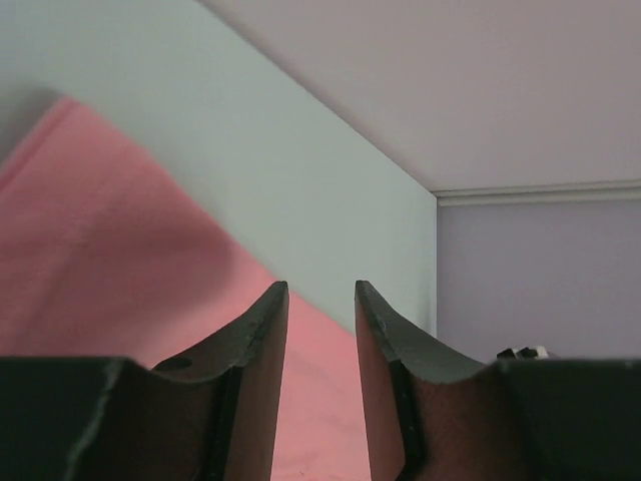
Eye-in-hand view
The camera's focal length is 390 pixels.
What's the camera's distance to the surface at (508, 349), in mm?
669 mm.
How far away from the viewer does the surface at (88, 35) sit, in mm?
128 mm.
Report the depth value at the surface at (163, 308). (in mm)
151 mm.
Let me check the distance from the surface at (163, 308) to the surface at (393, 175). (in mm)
367 mm.
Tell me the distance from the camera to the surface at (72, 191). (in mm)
119 mm.
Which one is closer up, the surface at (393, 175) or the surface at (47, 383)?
The surface at (47, 383).
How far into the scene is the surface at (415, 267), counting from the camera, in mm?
577 mm.
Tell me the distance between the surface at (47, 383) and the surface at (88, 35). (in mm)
133 mm.
